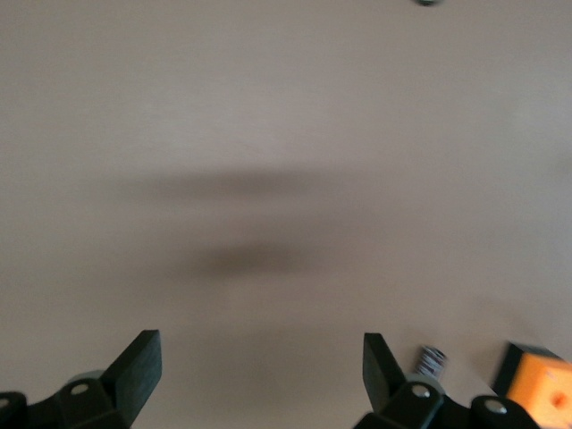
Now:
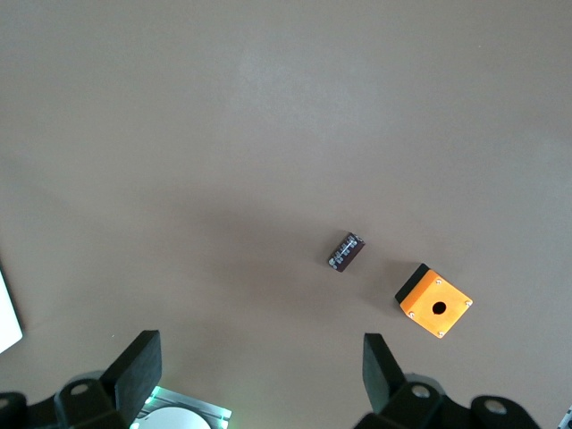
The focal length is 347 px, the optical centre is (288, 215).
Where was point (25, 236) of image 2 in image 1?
out of view
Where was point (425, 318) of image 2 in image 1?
[548, 417]
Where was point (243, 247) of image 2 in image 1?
[308, 413]
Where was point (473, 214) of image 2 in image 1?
[545, 272]
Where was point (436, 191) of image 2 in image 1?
[500, 265]
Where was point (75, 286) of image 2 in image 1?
out of view
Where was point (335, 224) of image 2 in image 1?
[403, 345]
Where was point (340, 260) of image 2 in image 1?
hidden
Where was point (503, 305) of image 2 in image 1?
out of view
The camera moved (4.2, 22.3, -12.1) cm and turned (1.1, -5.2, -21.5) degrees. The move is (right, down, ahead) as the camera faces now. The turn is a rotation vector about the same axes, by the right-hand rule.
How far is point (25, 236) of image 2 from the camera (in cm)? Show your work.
In image 1: out of view, so can't triangulate
Depth by eye ≈ 58.2 cm
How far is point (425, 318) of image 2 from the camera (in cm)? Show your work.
In image 1: (548, 417)
Lens distortion: small
Corrected for the turn = (548, 417) rotated by (-1.1, 5.2, 21.5) degrees = (500, 534)
Shift in y = 534 - 318 = 216 px
Pixels from centre = 534 - 215 = 319 px
Depth = (focal length · move down - pixels from centre · move ahead) / shift = (347 · 22.3 - 319 · (-12.1)) / 216 = (7738.1 - (-3859.9)) / 216 = 11598 / 216 = 53.7 cm
